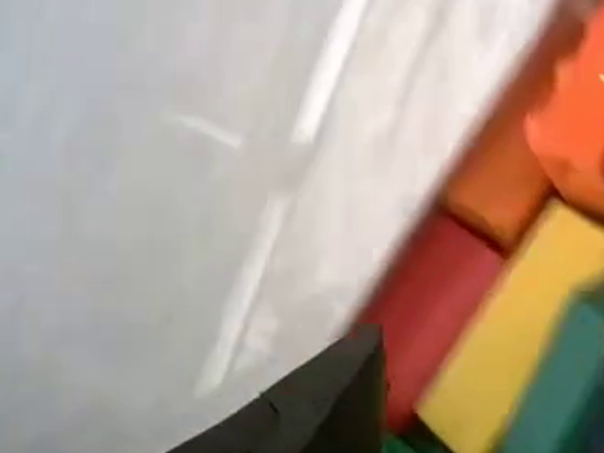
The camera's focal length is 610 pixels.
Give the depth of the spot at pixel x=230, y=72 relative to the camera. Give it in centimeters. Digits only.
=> 24.0
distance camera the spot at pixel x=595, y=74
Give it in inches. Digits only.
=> 5.6
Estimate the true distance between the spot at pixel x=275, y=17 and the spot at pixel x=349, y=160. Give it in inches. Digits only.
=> 2.3
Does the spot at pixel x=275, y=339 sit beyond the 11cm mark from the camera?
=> Yes
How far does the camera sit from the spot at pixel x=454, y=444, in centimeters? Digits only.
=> 16.7
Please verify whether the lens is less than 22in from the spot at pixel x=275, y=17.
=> Yes
